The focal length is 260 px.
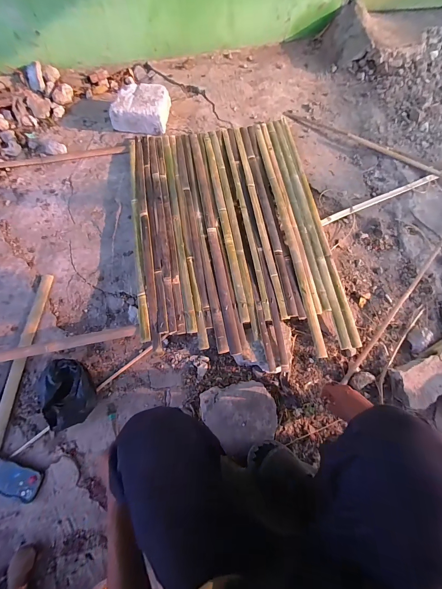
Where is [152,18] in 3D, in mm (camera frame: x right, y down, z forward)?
(-316, -1281, 1255)

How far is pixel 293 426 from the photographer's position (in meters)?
0.79

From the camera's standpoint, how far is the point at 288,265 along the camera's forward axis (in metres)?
0.93

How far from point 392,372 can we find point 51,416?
1062 mm

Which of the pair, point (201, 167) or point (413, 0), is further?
point (413, 0)

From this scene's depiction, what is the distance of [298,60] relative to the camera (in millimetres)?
1403

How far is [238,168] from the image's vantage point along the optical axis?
43.63 inches

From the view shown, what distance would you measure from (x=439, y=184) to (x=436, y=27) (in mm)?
1075

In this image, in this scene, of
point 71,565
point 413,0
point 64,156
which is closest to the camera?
point 71,565

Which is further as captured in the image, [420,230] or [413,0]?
[413,0]

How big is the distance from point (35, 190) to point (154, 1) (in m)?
1.00

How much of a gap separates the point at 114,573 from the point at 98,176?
1257 mm

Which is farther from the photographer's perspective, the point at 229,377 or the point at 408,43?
the point at 408,43

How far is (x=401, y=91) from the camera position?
50.42 inches

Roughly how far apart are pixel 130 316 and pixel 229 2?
1.51 m

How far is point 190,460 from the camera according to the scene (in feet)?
1.44

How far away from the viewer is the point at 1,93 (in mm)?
1280

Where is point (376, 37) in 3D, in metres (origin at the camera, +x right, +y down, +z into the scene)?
(0.750, -1.237, 1.284)

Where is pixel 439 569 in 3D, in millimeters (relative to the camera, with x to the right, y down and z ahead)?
(266, 335, 312)

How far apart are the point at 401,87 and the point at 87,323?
5.801 feet

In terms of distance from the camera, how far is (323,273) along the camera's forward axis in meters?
0.93

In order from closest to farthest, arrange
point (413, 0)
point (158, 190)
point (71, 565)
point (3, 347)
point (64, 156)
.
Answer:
1. point (71, 565)
2. point (3, 347)
3. point (158, 190)
4. point (64, 156)
5. point (413, 0)

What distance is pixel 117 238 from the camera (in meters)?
1.03
